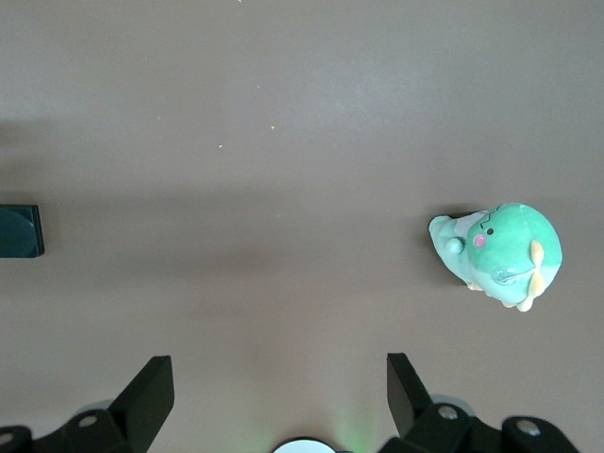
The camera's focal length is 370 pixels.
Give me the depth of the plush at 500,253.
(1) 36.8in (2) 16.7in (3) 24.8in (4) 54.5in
2
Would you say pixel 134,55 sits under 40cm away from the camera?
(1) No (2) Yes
1
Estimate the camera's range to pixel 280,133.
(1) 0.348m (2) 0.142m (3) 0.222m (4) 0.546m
4
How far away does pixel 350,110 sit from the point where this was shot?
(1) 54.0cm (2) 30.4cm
1
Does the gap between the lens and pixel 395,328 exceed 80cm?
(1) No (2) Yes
1
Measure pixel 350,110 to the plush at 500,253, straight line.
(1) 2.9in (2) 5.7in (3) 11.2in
3
